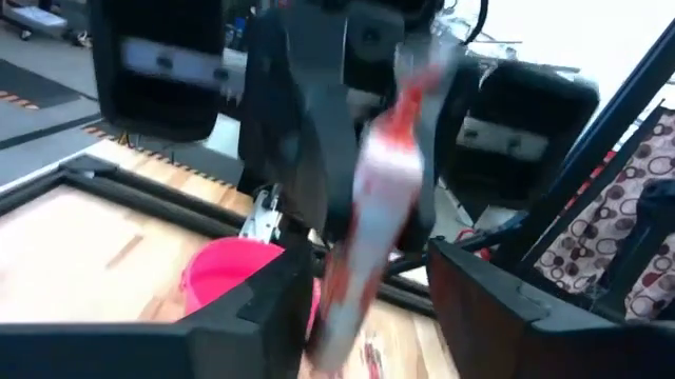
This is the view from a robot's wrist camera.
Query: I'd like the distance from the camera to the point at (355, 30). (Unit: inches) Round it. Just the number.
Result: 5
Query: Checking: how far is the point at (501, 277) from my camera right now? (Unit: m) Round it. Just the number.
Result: 0.08
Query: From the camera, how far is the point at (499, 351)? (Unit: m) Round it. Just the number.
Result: 0.07
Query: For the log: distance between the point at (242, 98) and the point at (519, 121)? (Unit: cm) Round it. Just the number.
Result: 11
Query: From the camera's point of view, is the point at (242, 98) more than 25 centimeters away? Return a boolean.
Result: False
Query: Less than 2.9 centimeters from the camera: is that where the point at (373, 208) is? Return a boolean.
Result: False
